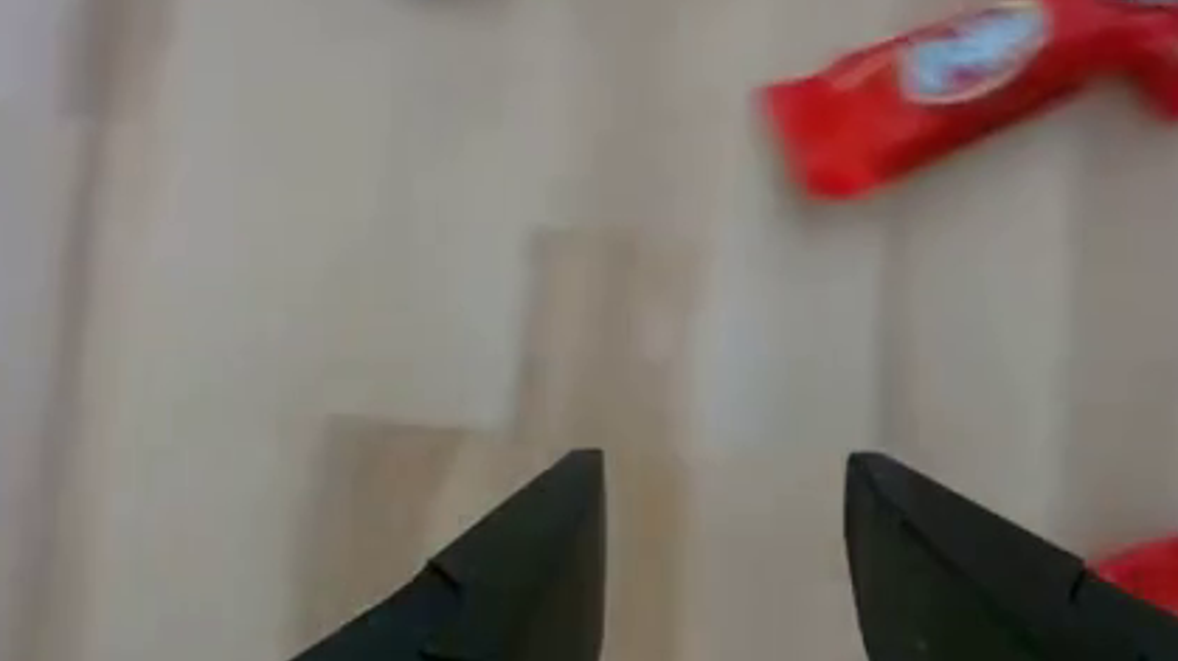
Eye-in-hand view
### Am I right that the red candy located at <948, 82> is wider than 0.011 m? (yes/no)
yes

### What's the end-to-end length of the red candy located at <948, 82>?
0.086 m.

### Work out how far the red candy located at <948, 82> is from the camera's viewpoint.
That's 0.206 m.

